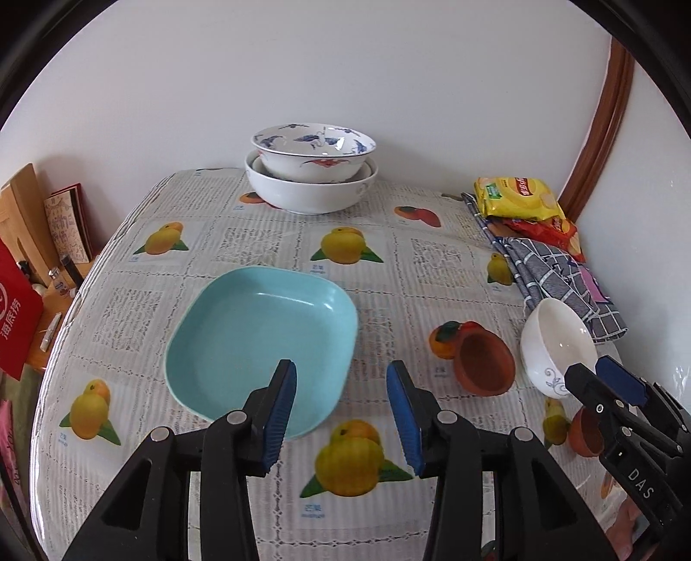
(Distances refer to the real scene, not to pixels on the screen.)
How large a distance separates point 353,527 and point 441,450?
0.145m

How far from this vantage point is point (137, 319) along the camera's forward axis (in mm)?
218

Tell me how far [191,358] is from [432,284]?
27.5cm

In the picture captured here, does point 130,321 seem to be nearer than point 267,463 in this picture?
No

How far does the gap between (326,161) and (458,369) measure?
269 mm

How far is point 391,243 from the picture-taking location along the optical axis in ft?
1.103

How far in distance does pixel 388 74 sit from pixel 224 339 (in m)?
0.485

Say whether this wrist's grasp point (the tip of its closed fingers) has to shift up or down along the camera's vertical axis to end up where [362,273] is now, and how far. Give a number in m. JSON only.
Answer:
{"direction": "up", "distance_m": 0.066}

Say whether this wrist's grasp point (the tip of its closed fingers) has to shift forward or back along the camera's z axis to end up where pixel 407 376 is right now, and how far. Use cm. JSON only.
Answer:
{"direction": "back", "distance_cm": 2.9}

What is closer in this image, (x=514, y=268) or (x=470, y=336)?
(x=470, y=336)

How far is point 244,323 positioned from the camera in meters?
0.230

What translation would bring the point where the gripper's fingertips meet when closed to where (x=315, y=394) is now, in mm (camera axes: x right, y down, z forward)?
(-20, 39, 70)

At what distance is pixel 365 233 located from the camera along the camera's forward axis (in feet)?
1.124

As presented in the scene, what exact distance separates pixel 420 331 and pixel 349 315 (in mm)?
92

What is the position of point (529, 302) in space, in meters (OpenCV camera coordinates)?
(0.273, 0.002, 0.316)

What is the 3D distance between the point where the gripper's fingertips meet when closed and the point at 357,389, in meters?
0.099

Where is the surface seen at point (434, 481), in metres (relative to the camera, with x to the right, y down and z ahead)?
(0.076, 0.149, 0.171)

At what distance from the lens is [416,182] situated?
1.642 ft

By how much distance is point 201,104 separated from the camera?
0.339 m

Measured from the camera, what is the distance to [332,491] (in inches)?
6.32

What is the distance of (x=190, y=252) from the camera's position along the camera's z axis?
287 millimetres

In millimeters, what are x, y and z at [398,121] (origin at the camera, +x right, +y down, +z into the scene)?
(107, -334, 406)

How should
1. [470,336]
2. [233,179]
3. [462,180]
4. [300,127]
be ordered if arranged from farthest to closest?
[462,180]
[233,179]
[300,127]
[470,336]

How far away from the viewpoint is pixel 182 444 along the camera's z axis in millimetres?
65

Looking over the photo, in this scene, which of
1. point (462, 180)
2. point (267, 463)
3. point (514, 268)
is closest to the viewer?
point (267, 463)

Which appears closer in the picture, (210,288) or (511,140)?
(210,288)

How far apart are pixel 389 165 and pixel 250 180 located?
0.287m
